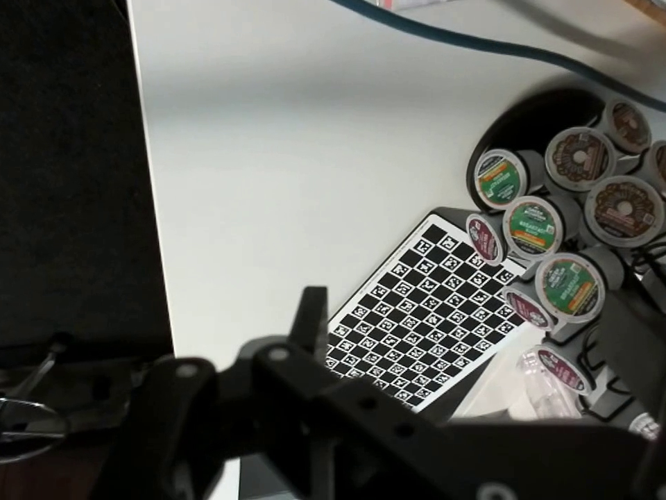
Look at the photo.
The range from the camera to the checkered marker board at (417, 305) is 58.3cm.
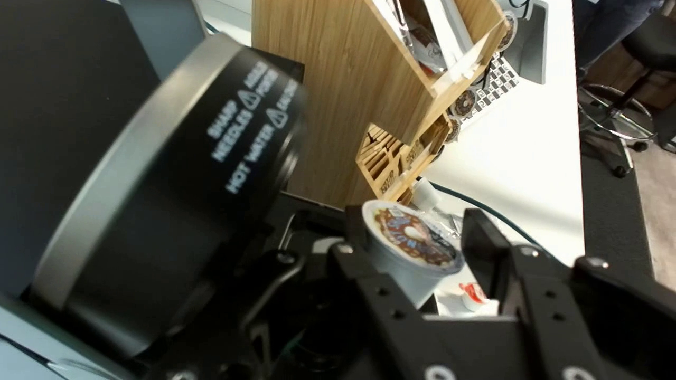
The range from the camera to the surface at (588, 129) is 232.8cm.
